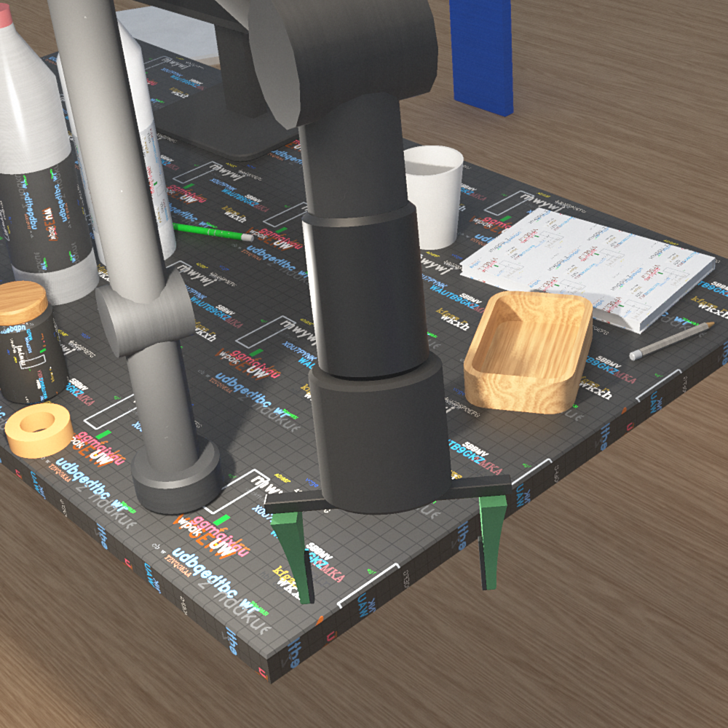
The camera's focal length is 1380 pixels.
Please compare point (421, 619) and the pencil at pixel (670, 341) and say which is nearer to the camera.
The pencil at pixel (670, 341).
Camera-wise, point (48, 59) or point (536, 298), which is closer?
Point (536, 298).
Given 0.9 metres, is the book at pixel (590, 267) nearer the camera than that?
Nope.
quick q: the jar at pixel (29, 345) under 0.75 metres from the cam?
Nope.
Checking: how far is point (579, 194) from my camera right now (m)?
~3.45 metres.
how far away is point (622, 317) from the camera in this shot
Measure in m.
~1.34 metres.
